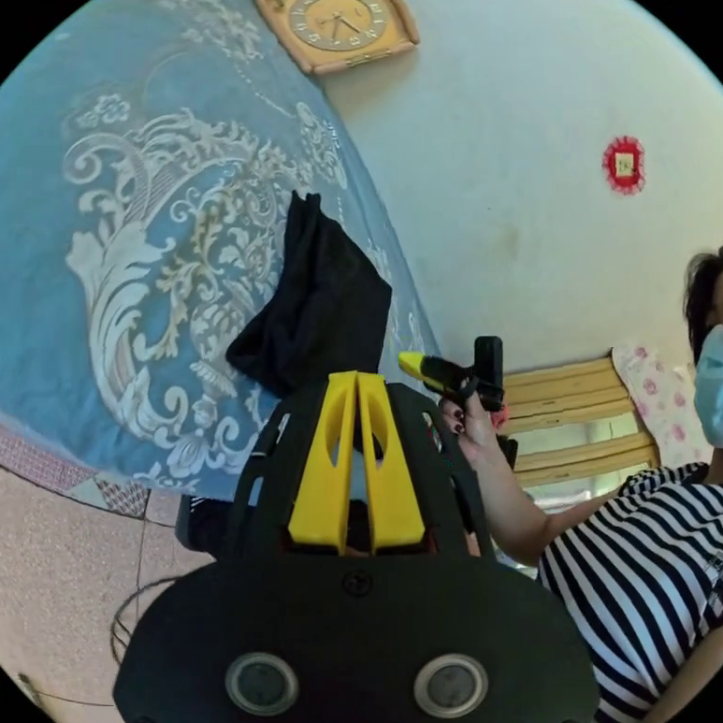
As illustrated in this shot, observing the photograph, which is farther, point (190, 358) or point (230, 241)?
point (230, 241)

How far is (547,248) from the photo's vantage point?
949 millimetres

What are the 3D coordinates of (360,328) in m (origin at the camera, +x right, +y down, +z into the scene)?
(-0.001, -0.052, 0.414)

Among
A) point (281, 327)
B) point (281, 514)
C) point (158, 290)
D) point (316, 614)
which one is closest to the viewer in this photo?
point (316, 614)

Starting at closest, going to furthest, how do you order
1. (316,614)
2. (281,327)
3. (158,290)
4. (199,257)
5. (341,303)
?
(316,614), (158,290), (199,257), (281,327), (341,303)

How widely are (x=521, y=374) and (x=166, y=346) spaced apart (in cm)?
199.2

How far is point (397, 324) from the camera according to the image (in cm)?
78.1

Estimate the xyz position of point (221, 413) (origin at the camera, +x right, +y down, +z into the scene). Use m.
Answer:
(-0.104, 0.037, 0.176)

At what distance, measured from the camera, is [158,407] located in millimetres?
133

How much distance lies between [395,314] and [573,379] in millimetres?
1565

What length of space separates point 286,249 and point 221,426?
8.83 inches

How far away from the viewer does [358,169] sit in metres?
0.699

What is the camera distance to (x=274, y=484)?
0.226ft

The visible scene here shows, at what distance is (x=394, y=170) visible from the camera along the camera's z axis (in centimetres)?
80.4

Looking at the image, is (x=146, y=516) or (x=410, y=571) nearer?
(x=410, y=571)

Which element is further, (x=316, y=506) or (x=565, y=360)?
(x=565, y=360)

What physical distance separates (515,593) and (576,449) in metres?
1.911

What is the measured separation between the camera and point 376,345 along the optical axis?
0.471 metres

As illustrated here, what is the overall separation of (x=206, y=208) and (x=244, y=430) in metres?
0.196

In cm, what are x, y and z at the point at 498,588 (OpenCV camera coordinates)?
(3.1, 5.0, 4.0)

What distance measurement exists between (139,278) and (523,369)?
2021mm

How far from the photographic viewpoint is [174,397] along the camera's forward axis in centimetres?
14.5

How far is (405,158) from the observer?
0.767 metres
